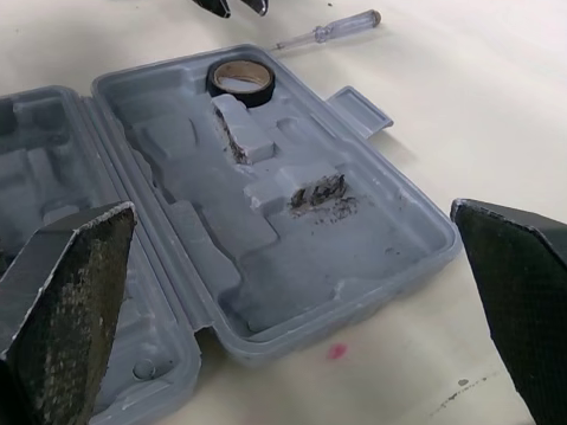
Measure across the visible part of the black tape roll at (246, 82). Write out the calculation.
Physical size ≈ 4.2 cm
Edge pixels: (209, 71), (272, 90)
Apparent size = √((272 - 209)² + (90 - 71)²) = 66 px
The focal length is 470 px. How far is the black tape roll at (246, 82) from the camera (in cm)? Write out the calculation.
Distance from the camera = focal length · physical size / apparent size = 470 · 4.2 / 66 = 29.9 cm
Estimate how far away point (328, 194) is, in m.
0.23
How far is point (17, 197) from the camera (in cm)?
21.9
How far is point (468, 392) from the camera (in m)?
0.17
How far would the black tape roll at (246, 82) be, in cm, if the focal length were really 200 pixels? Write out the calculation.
Distance from the camera = focal length · physical size / apparent size = 200 · 4.2 / 66 = 12.7 cm
